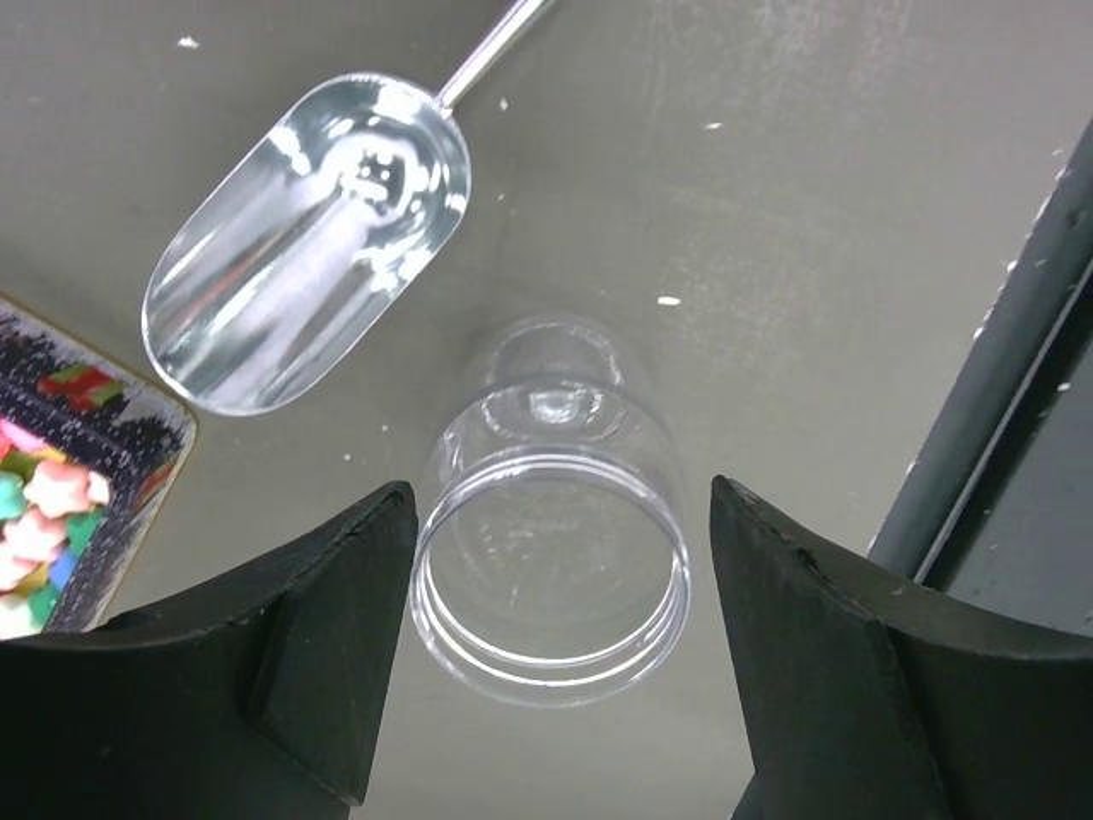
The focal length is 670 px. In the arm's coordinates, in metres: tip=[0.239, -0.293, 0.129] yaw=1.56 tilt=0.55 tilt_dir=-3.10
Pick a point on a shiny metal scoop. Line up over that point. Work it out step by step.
Shiny metal scoop: pixel (347, 197)
Going straight down, the gripper lands at: (571, 364)
Offset right in the image ≈ -0.066 m
Offset up in the image ≈ 0.063 m
Image right, in the arm's axes = (cos(yaw), sin(yaw)) = (cos(1.56), sin(1.56)) = (0.011, 1.000)
Image up, in the arm's axes = (-sin(yaw), cos(yaw)) = (-1.000, 0.011)
Move = offset right × image right + offset up × image up = -0.066 × (0.011, 1.000) + 0.063 × (-1.000, 0.011) = (-0.064, -0.065) m
Target = tip + move = (0.239, -0.293) + (-0.064, -0.065) = (0.175, -0.358) m
Length of the move = √((-0.064)² + (-0.065)²) = 0.091 m
Already lined up (within 0.02 m)? 0.091 ≥ 0.02, so no
